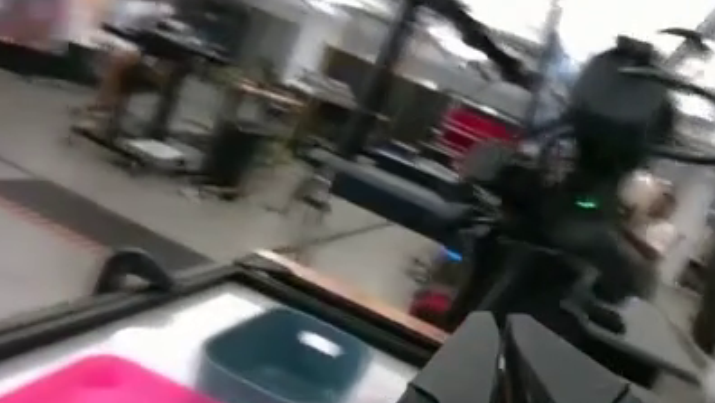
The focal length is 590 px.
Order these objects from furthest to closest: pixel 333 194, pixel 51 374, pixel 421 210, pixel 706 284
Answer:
pixel 706 284 > pixel 333 194 > pixel 421 210 > pixel 51 374

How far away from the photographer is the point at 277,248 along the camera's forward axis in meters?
3.746

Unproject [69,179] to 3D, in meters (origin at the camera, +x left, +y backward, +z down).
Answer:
(1.614, -3.622, -0.114)

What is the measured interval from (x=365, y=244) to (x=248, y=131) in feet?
3.865

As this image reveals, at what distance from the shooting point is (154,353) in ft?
1.689

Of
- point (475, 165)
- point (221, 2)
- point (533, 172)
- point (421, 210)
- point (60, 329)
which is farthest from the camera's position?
point (221, 2)

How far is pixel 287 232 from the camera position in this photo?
419.3cm

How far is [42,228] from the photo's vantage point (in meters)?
2.863

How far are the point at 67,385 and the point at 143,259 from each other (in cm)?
27.4

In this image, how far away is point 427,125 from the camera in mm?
5513

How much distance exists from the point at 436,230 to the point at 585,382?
950mm

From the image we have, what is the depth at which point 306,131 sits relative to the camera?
540.6 cm

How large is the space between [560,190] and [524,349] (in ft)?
1.151

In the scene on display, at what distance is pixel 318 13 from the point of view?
197.76 inches

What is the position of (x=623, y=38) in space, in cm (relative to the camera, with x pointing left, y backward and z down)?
(-18.9, -39.8, -11.6)

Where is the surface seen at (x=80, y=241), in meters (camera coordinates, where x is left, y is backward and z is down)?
(1.239, -2.864, 0.187)

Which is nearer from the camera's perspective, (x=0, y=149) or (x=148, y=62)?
(x=0, y=149)

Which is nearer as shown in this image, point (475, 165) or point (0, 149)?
point (475, 165)

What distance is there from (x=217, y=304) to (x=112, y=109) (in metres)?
4.179

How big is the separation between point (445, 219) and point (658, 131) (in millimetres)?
623

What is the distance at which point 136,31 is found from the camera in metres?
4.258

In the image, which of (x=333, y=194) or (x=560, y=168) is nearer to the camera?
(x=560, y=168)

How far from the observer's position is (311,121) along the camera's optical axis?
537.3 centimetres
